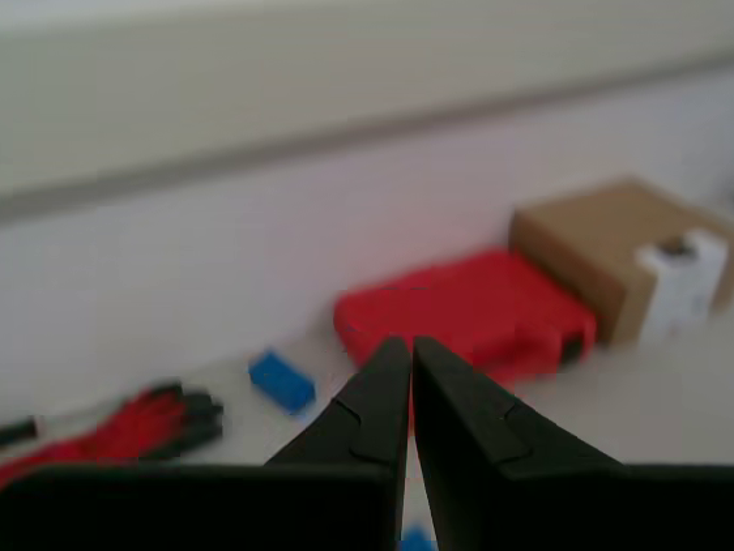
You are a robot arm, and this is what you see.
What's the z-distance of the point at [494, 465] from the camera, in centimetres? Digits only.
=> 5.8
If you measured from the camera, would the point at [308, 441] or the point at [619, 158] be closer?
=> point at [308, 441]
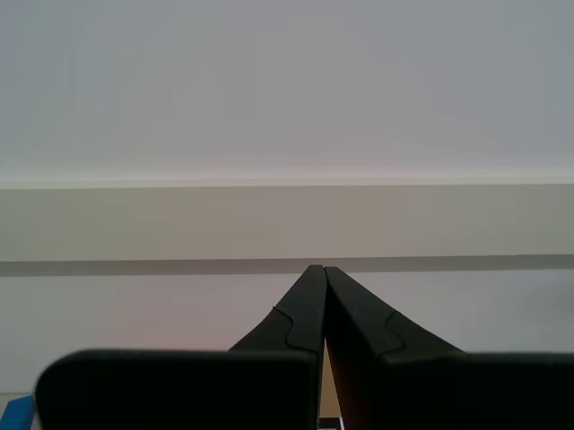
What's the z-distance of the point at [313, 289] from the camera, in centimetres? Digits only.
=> 8.5
